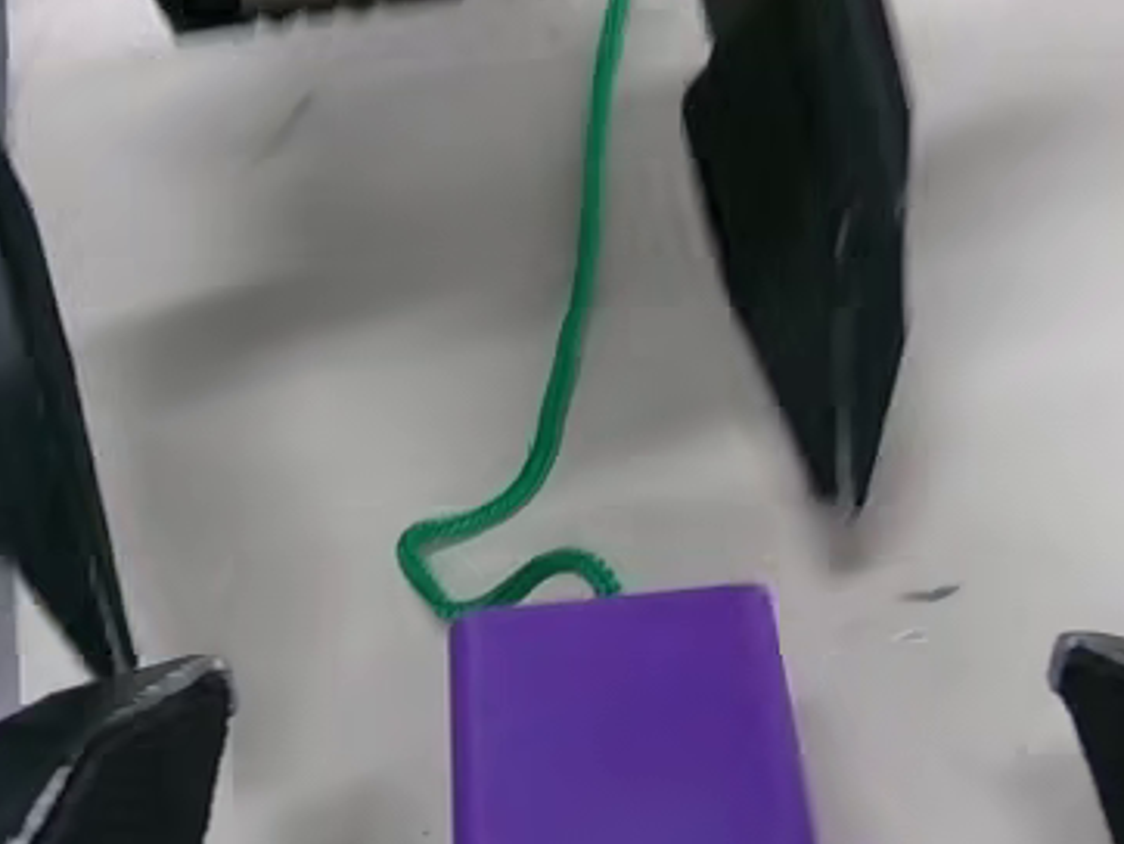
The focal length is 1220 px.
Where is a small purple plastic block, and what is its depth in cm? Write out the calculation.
Position in the image: (631, 783)
Edges: (455, 812), (801, 779)
Size in the image = sqrt((801 - 455)^2 + (812 - 779)^2) = 348 px
Physical size: about 2.8 cm
Distance = focal length * physical size / size in the image = 1220 * 2.8 / 348 = 9.8 cm
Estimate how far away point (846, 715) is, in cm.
12.7
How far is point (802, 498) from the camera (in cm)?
13.8
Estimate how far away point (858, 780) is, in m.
0.123
